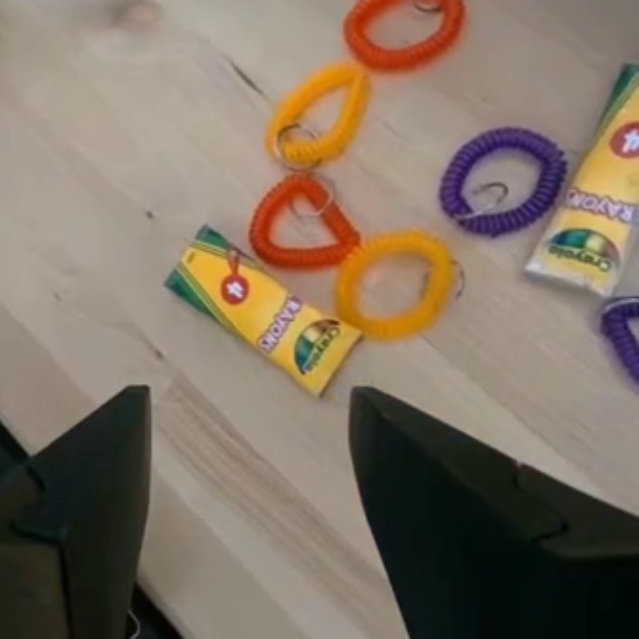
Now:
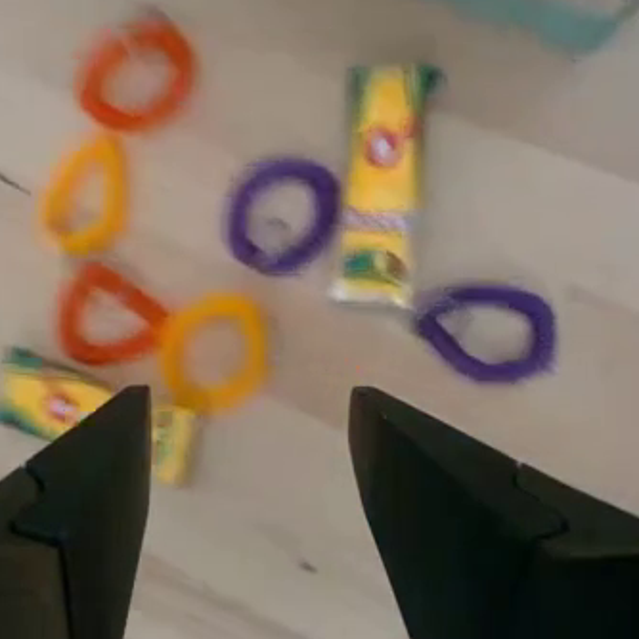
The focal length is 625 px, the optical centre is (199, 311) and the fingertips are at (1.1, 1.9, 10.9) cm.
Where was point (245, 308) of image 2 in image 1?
[434, 256]
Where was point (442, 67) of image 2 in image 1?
out of view
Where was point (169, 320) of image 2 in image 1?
[357, 246]
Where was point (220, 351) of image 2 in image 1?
[395, 287]
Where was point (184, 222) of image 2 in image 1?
[403, 163]
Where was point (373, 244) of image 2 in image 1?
[591, 225]
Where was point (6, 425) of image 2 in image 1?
[173, 292]
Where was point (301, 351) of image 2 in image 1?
[474, 309]
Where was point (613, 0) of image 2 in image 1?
out of view
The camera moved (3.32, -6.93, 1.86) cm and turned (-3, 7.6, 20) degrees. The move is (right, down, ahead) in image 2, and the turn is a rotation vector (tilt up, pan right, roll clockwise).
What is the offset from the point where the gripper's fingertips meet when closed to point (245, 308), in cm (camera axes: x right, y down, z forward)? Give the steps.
In image 1: (434, 256)
Lens distortion: small
With the camera's turn undone = (434, 256) rotated by (3, -7.6, -20) degrees = (309, 165)
Parallax in y = 165 − 308 = -143 px
Pixels from centre = 165 − 311 = -146 px
Depth = (focal length × move down − pixels from centre × move ahead) / parallax = (625 × (-6.93) − (-146) × 1.86) / (-143) = (-4331.25 − (-271.56)) / (-143) = -4059.69 / (-143) = 28.4 cm
Right of the camera = (x − centre x) × depth / focal length = (245 − 199) × 28.4 / 625 = 2.1 cm
Down from the camera = (y − centre y) × depth / focal length = (308 − 311) × 28.4 / 625 = -0.1 cm
Offset = (right, down, depth) − fingertips = (2.1, -0.1, 28.4) − (1.1, 1.9, 10.9) = (1.0, -2.0, 17.5) cm
Is that point where the fingertips would close? no
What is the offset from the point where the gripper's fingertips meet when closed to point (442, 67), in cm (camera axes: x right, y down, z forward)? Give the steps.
In image 1: out of view, so can't triangulate
Depth by eye ≈ 26.4 cm
Right of the camera ≈ 10.4 cm
Down from the camera ≈ -10.4 cm
Offset = (right, down, depth) − fingertips = (10.4, -10.4, 26.4) − (1.1, 1.9, 10.9) = (9.3, -12.3, 15.5) cm
Is that point where the fingertips would close? no
